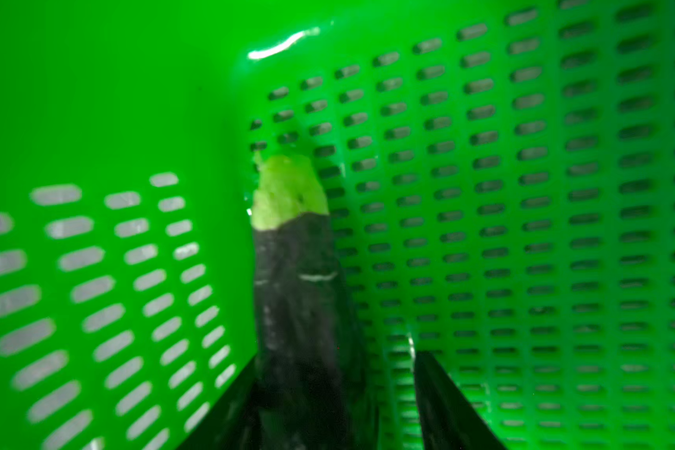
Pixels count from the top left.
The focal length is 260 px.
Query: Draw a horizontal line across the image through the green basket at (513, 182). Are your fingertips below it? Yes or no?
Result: Yes
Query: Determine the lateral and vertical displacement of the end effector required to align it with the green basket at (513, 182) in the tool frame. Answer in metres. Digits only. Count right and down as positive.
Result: (0.051, -0.060)
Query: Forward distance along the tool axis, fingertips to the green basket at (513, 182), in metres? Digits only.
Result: 0.013
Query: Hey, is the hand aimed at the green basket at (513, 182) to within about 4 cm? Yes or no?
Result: No
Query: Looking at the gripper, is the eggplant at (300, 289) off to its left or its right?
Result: left
